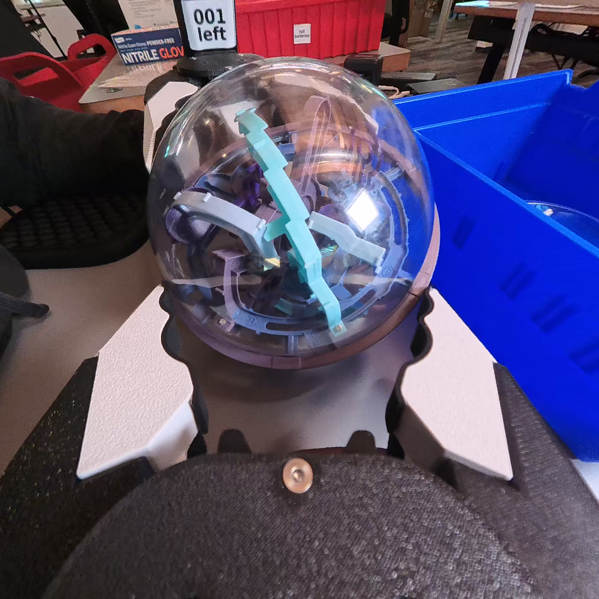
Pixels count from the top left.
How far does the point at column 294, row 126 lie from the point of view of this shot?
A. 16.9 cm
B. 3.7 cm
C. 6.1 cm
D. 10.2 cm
D.
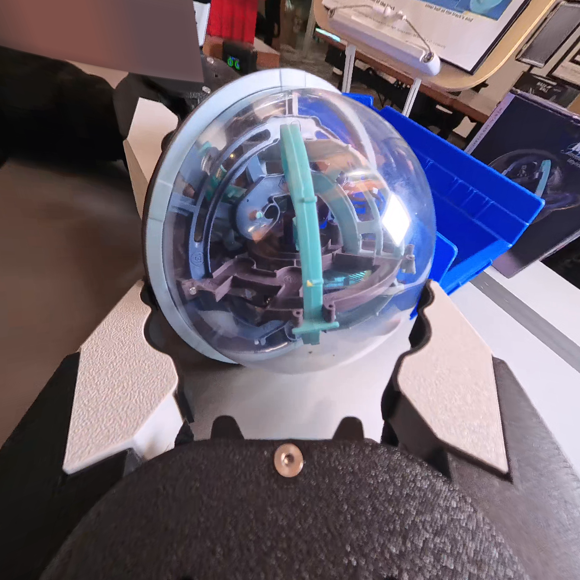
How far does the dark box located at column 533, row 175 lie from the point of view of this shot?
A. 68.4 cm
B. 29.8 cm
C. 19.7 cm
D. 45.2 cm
B.
